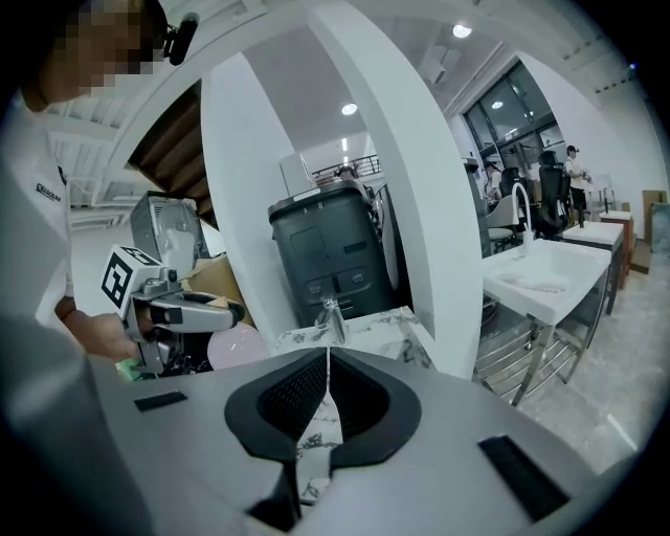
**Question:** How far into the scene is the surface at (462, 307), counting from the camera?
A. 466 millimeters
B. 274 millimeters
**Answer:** A

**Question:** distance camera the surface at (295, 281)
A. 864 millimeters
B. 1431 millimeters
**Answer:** A

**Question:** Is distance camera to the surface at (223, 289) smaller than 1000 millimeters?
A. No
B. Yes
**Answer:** B

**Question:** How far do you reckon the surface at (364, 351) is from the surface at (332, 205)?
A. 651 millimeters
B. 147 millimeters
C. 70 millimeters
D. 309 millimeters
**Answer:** A

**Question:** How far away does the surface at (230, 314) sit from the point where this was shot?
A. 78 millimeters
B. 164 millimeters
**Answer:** B

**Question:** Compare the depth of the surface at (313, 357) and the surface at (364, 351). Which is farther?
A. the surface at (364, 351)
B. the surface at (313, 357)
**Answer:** A

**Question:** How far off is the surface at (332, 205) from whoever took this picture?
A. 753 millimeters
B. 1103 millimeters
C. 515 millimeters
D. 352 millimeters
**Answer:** A

